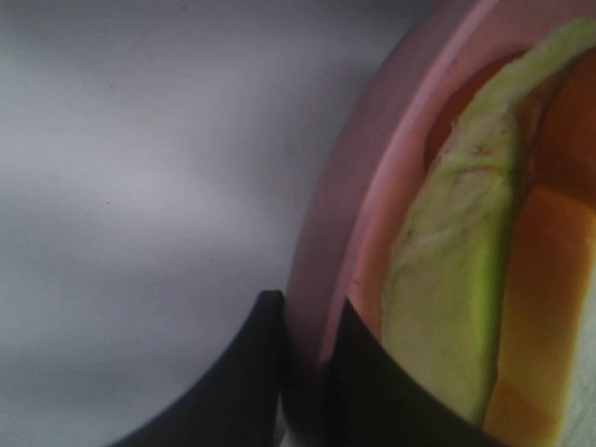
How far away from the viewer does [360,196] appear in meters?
0.086

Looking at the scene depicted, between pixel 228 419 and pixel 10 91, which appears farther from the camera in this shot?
pixel 10 91

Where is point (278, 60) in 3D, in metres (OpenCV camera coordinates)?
(-0.009, -0.072, 0.231)

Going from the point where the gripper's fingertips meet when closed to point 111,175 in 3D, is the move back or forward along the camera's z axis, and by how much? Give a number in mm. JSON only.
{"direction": "forward", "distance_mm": 86}

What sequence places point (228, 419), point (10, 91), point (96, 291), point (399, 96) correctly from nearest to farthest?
point (228, 419) < point (399, 96) < point (10, 91) < point (96, 291)

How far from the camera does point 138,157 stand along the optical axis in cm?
21.0

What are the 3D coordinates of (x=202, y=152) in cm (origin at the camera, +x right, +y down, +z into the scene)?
(-4.6, -2.6, 22.3)

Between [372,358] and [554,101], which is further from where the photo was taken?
[554,101]

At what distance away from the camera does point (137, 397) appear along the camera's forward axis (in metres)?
0.238

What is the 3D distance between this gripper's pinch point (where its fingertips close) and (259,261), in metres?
0.134

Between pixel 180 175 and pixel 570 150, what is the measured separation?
0.535 feet

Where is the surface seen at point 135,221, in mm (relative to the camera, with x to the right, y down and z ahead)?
(-75, 7, 216)

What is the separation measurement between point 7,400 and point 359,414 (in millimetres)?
205

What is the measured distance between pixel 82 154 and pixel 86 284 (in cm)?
5.9

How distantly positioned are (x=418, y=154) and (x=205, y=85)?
12.7cm

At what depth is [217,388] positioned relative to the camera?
7.4 centimetres

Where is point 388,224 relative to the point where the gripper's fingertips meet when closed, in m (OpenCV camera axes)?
(0.024, -0.026, 0.004)

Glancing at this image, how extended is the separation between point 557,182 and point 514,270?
23 mm

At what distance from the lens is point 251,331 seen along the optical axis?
3.71 inches

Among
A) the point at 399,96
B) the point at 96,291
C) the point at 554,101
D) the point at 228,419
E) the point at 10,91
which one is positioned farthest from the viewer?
the point at 96,291

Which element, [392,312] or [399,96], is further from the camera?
[392,312]

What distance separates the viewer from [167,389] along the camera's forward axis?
245 millimetres

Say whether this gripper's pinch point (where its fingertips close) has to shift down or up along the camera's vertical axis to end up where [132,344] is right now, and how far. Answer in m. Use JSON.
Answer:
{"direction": "down", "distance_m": 0.037}

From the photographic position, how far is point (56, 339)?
0.695 feet

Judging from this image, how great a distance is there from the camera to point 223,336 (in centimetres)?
25.4

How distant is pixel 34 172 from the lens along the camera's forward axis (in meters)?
0.192

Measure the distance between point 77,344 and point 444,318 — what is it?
17.2cm
